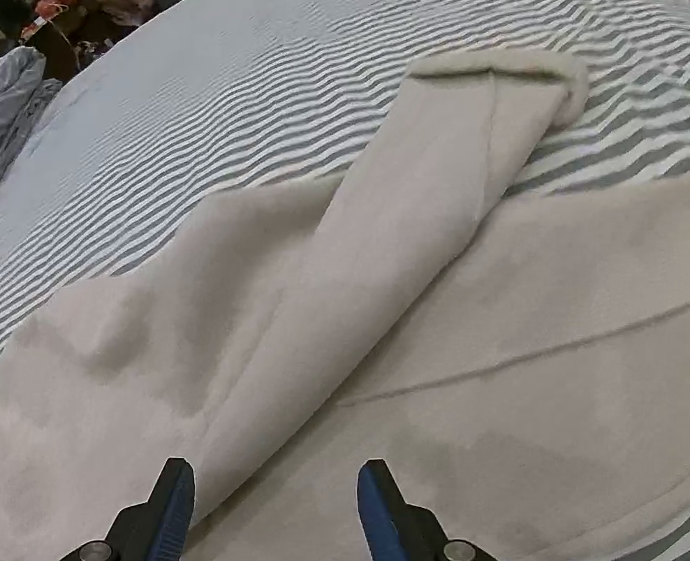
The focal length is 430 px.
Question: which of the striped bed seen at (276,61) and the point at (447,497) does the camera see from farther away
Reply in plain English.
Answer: Between the striped bed seen at (276,61) and the point at (447,497), the object deeper in the scene is the striped bed seen at (276,61).

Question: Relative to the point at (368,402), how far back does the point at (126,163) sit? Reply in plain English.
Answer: From the viewpoint, the point at (126,163) is farther than the point at (368,402) by approximately 10.5 inches.

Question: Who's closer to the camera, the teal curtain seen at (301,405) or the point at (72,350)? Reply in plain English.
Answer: I don't see any teal curtain in this image.

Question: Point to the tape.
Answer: I'd need a view that shows the tape, and this one doesn't.

